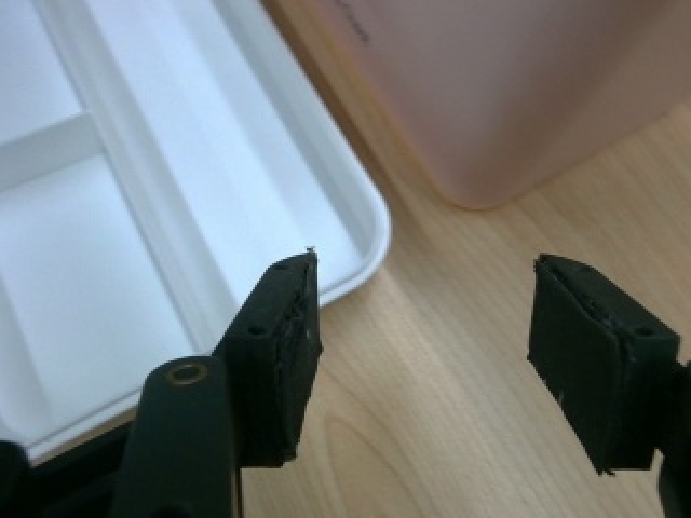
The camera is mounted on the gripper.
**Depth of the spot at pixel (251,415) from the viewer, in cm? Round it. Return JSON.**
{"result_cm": 7}

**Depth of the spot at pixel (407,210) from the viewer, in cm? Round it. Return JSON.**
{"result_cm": 20}

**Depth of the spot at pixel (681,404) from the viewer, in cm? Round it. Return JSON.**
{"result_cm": 6}

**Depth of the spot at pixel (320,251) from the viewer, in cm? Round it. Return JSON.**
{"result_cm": 20}

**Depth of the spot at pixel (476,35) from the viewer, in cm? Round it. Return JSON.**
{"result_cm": 13}

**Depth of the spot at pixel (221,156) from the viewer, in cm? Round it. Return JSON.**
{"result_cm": 21}

